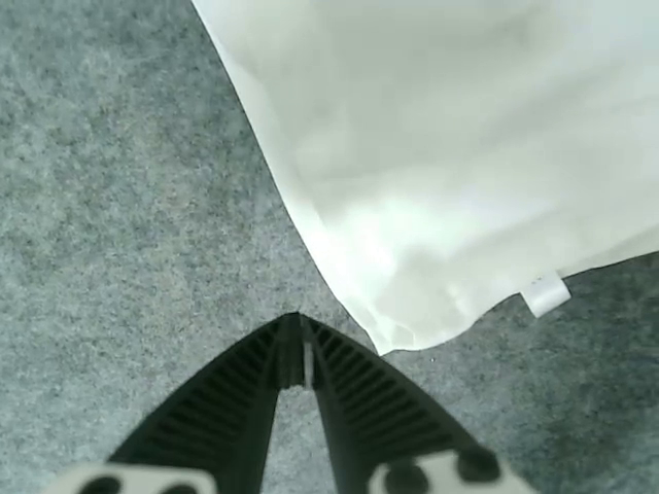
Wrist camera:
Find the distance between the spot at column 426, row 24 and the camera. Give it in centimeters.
14
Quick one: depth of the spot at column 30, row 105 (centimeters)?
14
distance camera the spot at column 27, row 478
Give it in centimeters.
21
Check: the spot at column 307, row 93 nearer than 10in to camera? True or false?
true
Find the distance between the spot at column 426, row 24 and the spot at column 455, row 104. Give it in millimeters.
25
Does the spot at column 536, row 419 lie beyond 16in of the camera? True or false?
false
